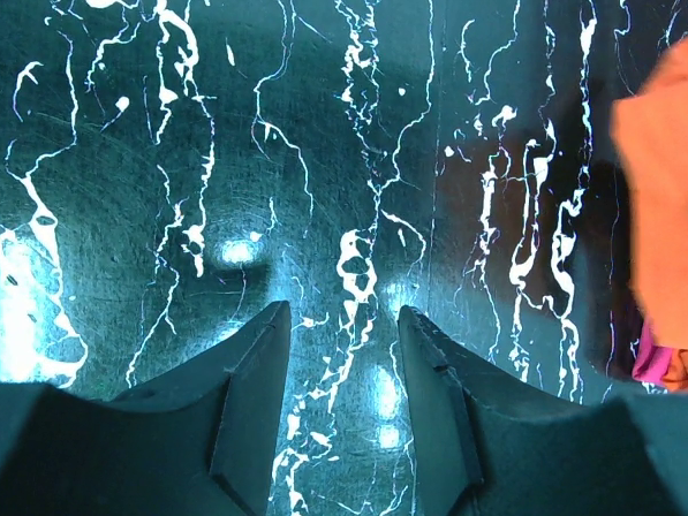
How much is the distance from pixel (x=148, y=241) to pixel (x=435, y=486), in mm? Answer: 184 mm
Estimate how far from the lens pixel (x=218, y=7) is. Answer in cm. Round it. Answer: 23 cm
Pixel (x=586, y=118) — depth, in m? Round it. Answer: 0.33 m
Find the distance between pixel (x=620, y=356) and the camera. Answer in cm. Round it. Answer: 36 cm
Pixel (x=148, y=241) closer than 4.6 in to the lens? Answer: Nope
